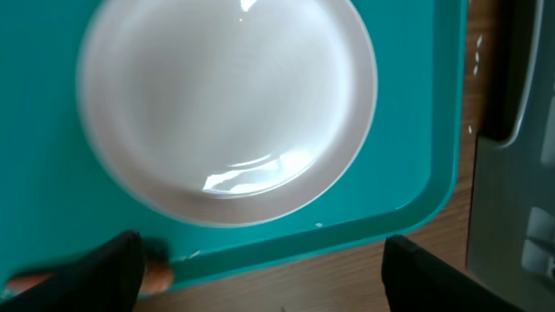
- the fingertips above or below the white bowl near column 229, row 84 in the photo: below
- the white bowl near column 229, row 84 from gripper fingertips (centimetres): 14.6
